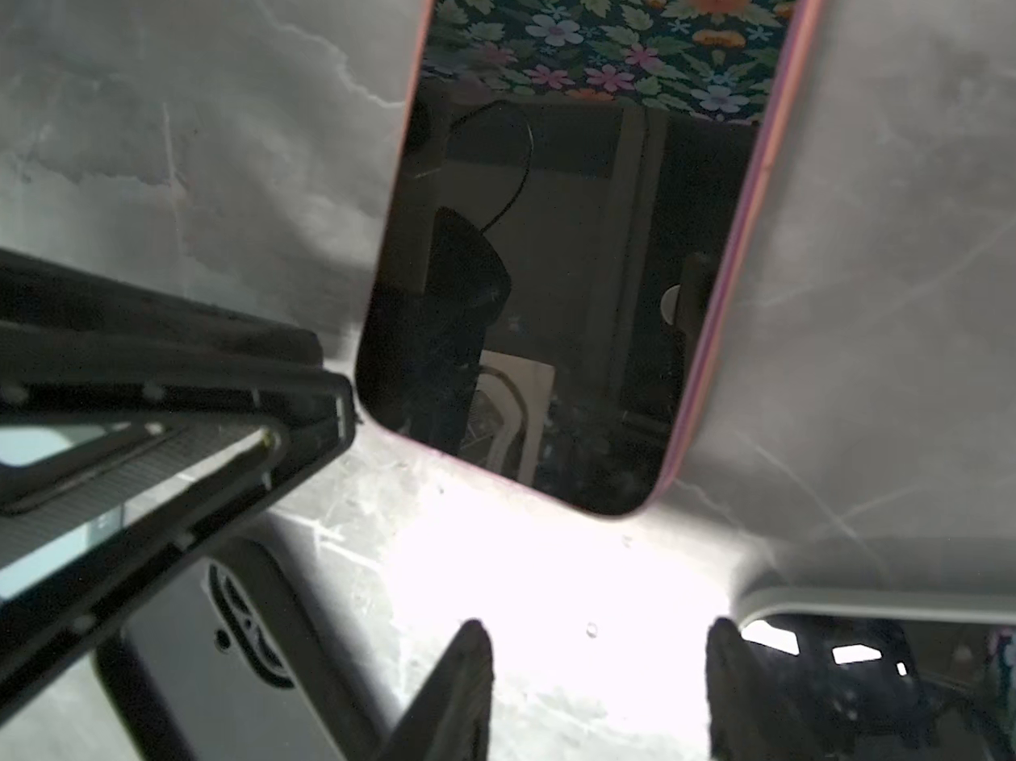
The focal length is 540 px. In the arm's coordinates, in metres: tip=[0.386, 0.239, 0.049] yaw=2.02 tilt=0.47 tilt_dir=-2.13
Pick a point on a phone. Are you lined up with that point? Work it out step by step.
Phone: pixel (624, 9)
Going straight down, the gripper lands at: (622, 555)
Error right in the picture: about 0.001 m
Error up in the picture: about 0.114 m
Picture right, in the arm's axes = (cos(yaw), sin(yaw)) = (cos(2.02), sin(2.02)) = (-0.434, 0.901)
Picture up, in the arm's axes = (-sin(yaw), cos(yaw)) = (-0.901, -0.434)
Move = error right * picture right + error up * picture up = 0.001 * (-0.434, 0.901) + 0.114 * (-0.901, -0.434) = (-0.103, -0.049) m
Target = tip + move = (0.386, 0.239) + (-0.103, -0.049) = (0.283, 0.190) m
Length of the move = sqrt((-0.103)^2 + (-0.049)^2) = 0.114 m
Lined up (within 0.02 m)? 0.114 >= 0.02, so no
